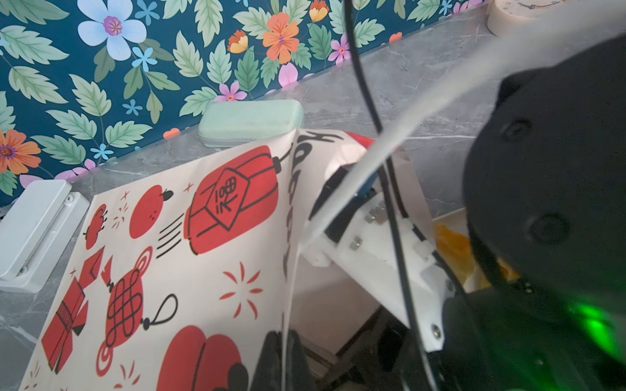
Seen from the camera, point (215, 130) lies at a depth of 44.1 centimetres.
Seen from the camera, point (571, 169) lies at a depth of 6.2 centimetres.
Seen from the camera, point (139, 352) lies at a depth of 13.7 centimetres.
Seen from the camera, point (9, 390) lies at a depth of 29.0 centimetres.
